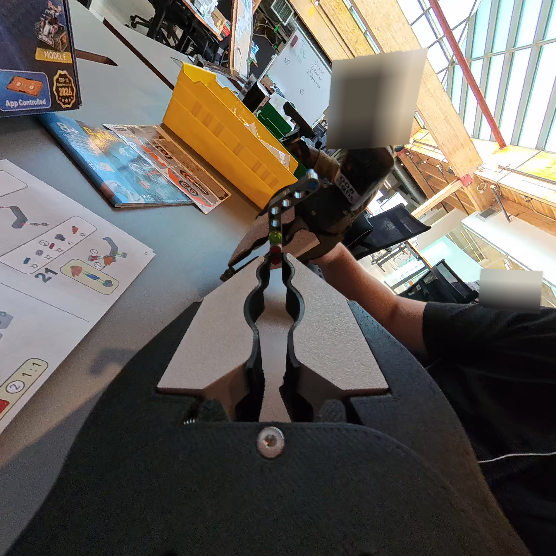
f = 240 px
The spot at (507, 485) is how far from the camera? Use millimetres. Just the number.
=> 250
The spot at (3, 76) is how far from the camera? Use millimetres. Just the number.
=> 174
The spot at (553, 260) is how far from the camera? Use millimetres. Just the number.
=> 4192
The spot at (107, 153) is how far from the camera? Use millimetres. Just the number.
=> 274
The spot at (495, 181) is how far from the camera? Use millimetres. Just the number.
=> 4882
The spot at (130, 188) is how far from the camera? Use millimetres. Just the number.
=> 266
